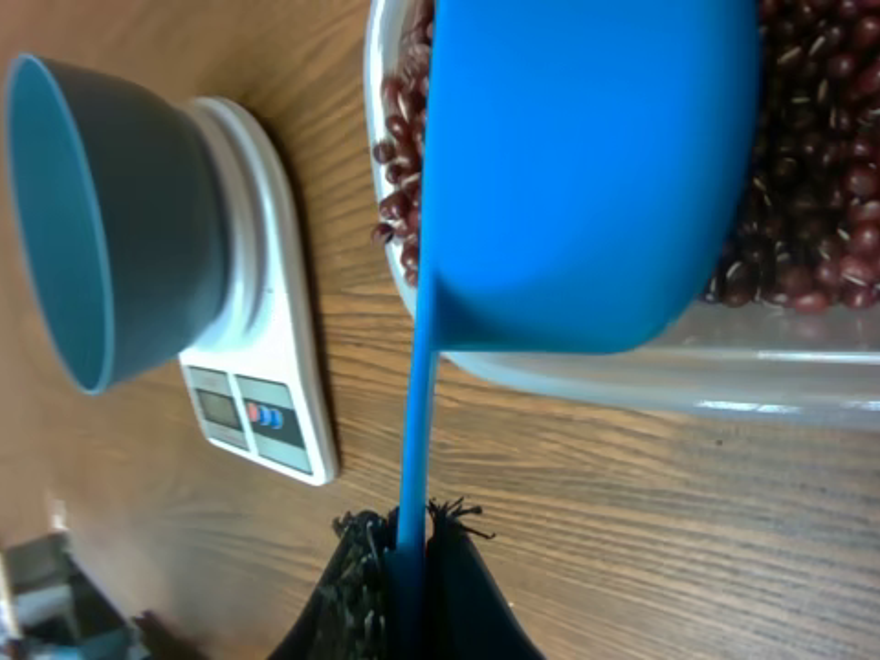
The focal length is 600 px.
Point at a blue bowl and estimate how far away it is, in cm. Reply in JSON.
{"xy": [118, 202], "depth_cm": 24.1}
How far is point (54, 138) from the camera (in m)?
0.338
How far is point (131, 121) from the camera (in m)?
0.259
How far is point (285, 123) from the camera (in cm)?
31.5
